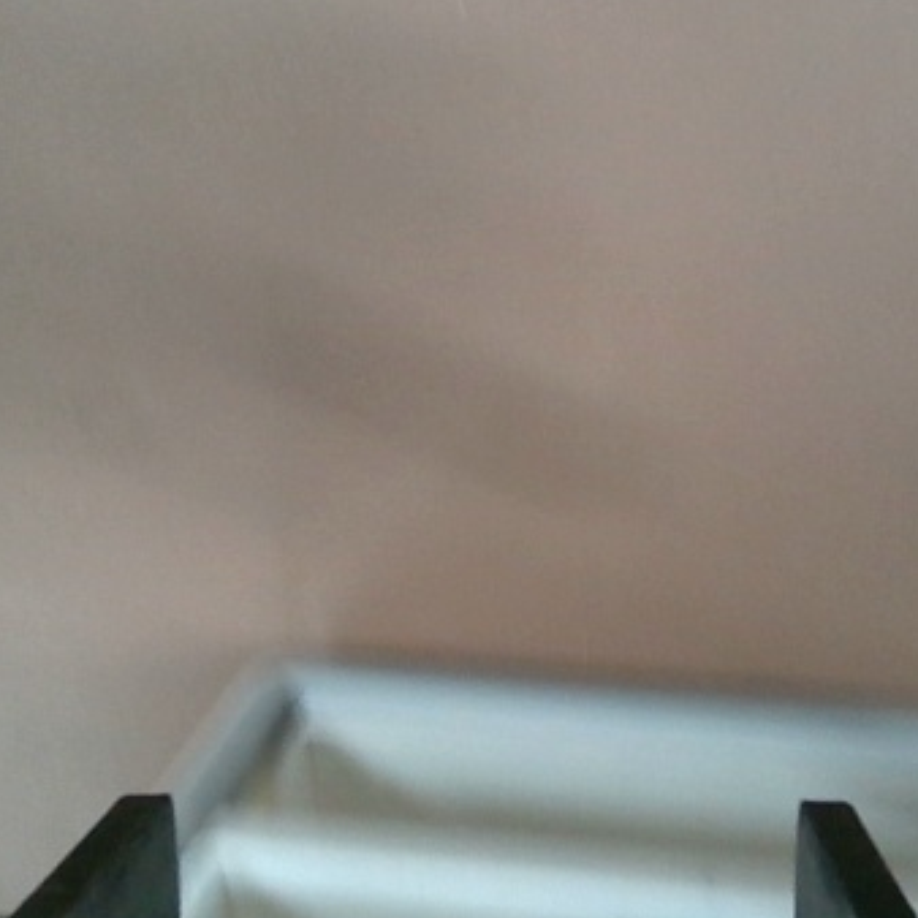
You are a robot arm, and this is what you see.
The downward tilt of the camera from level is 64 degrees.
